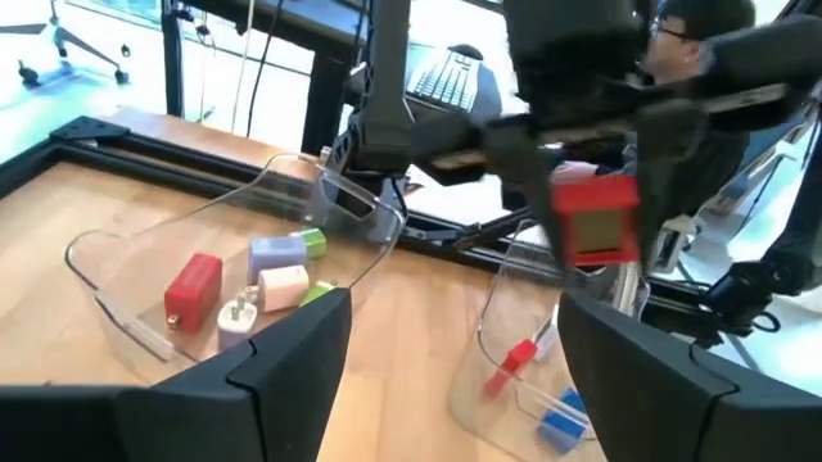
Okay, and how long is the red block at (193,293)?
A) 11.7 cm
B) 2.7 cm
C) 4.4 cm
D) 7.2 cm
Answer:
D
